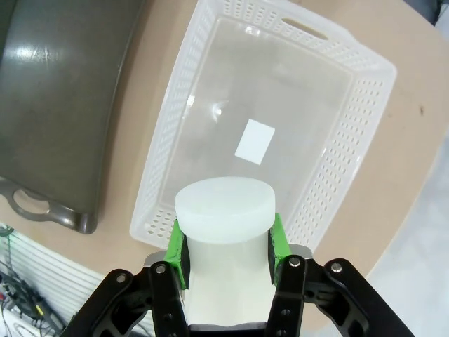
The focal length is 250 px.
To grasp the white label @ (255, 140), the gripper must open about four centimetres.
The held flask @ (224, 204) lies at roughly twelve centimetres from the camera.
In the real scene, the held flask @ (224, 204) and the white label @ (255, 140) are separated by twenty centimetres, point to point.
